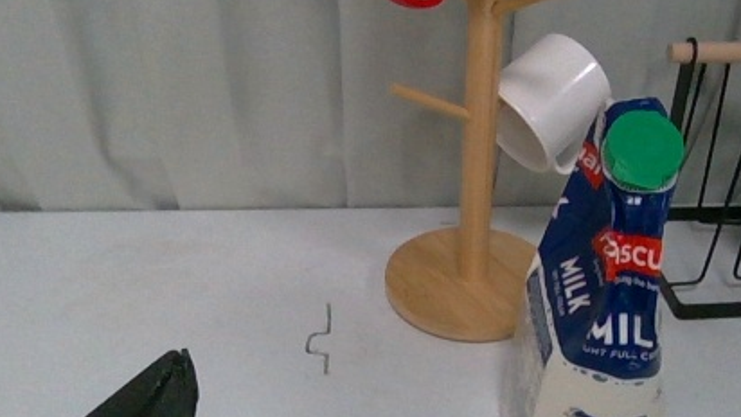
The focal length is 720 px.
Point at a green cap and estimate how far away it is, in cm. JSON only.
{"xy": [644, 146], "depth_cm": 27.4}
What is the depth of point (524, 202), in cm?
62.3
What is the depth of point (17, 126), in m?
0.54
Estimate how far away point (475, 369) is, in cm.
45.4
